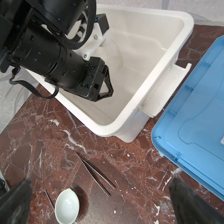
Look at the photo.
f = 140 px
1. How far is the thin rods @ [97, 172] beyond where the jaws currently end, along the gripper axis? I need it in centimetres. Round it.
18 centimetres
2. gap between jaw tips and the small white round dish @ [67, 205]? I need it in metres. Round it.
0.30 metres
